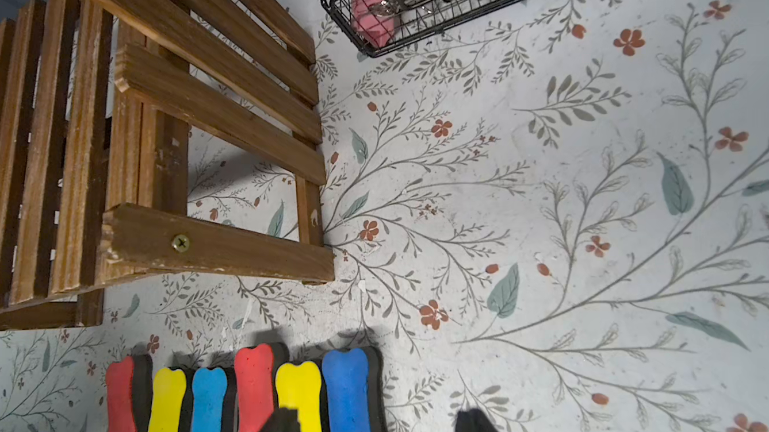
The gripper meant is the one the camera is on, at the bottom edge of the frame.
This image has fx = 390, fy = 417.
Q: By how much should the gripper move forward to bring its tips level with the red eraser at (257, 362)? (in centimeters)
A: Approximately 15.2 cm
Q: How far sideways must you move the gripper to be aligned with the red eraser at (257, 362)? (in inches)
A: Left 3.8 in
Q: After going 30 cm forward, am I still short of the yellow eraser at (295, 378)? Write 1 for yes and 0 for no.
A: 0
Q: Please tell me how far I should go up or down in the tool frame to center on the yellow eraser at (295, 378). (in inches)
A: Down 5.5 in
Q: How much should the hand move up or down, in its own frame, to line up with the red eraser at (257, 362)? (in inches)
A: Down 5.6 in
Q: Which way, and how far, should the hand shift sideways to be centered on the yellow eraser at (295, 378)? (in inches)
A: Left 2.4 in
